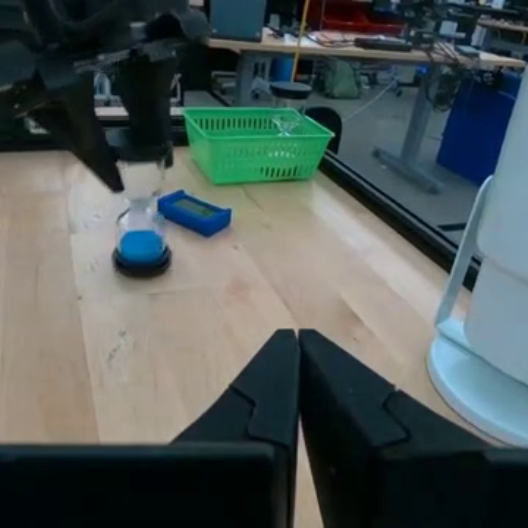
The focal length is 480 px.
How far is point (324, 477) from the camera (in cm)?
7.9
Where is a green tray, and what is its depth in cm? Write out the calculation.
Pixel: (244, 154)
Endpoints: (191, 146), (324, 146)
Span in the image = 324 − 191 = 133 px
Real span ≈ 14.9 cm
Distance = focal length × real span ÷ span in the image = 480 × 14.9 ÷ 133 = 53.8 cm
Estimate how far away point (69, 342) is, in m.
0.295
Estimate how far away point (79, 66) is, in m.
0.275
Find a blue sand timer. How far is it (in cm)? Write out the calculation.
Pixel: (140, 254)
Endpoints: (142, 163), (142, 276)
Span in the image = 276 − 163 = 113 px
Real span ≈ 8.4 cm
Distance = focal length × real span ÷ span in the image = 480 × 8.4 ÷ 113 = 35.7 cm
